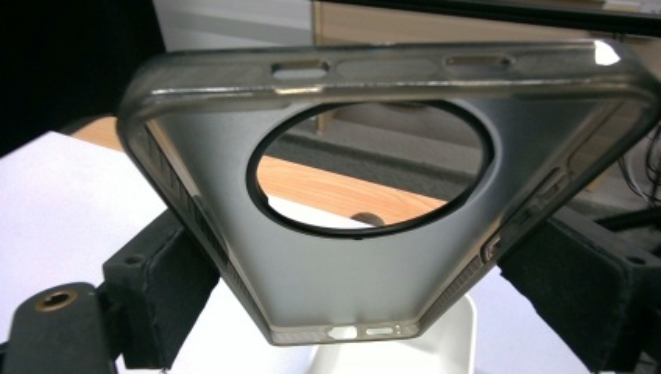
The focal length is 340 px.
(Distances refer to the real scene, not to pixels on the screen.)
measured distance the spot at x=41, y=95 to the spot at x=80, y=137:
70 cm.
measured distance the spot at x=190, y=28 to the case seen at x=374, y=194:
142 cm.
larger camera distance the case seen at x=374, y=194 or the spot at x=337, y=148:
The spot at x=337, y=148.
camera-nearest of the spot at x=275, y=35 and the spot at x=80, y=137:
The spot at x=80, y=137.
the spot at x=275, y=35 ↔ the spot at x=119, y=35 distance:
59 cm.
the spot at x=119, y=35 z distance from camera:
125 cm.
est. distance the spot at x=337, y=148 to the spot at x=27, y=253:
132 cm.
